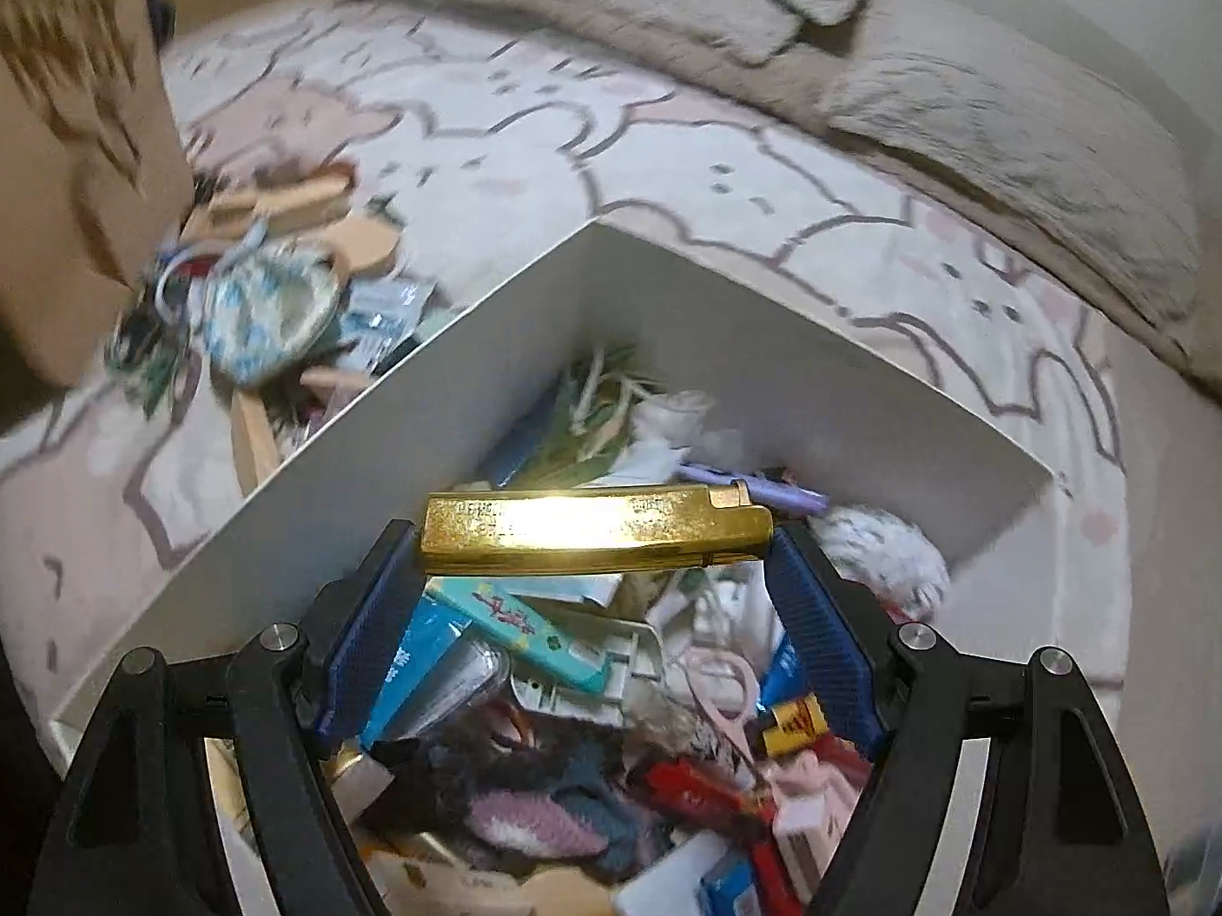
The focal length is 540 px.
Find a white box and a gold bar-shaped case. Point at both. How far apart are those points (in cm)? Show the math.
White box: at (861, 431), depth ≈ 23.8 cm
Gold bar-shaped case: at (677, 524), depth ≈ 11.5 cm
Gap across the image ≈ 11.0 cm
Depth gap = 23.8 - 11.5 = 12.3 cm
Straight-line distance = √(gap across the image² + depth gap²) = √(11.0² + 12.3²) = 16.5 cm
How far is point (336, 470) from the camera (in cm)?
16.7
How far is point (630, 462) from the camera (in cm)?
26.5
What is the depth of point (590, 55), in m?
0.71
